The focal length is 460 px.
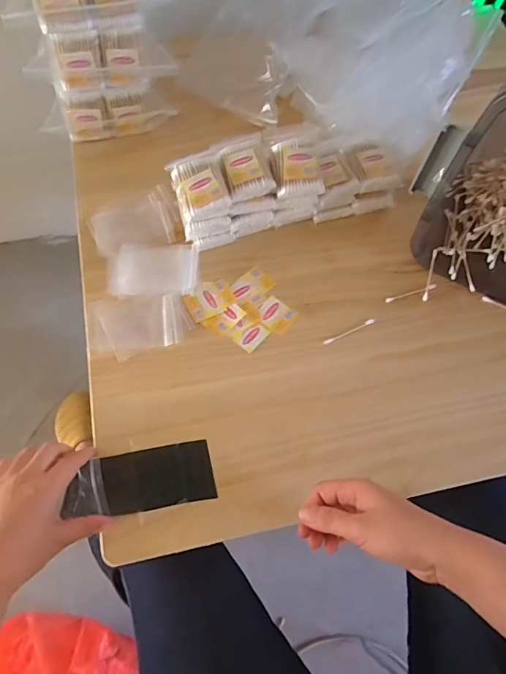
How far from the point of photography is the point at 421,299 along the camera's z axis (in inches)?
23.00

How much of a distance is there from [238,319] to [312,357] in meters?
0.10

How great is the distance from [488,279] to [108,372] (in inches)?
19.79

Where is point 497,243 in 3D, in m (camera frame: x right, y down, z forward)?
(0.322, -0.124, 0.600)

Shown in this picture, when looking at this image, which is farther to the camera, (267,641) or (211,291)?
(211,291)

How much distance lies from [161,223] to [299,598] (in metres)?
0.73

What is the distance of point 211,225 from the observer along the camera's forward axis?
566 mm

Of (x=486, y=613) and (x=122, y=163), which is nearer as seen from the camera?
(x=486, y=613)

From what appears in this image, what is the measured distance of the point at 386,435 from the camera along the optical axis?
1.683ft

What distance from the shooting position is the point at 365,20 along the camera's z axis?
2.228 ft

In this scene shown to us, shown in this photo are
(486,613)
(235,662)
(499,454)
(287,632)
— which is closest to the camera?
(486,613)

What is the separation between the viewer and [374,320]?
567 mm

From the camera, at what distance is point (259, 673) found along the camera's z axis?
433 mm

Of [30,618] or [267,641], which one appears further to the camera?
[30,618]

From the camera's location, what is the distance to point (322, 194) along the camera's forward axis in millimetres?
571

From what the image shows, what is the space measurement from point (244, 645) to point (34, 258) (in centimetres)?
96.2

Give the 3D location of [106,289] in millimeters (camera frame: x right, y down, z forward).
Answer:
(-181, -59, 565)

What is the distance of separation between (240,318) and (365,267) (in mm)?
189

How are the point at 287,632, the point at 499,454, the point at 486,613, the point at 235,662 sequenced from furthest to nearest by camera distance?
1. the point at 287,632
2. the point at 499,454
3. the point at 235,662
4. the point at 486,613

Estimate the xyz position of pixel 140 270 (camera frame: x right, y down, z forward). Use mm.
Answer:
(-143, -84, 578)

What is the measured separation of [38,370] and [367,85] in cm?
85.5

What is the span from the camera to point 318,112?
2.175 feet

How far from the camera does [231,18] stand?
68.7 centimetres
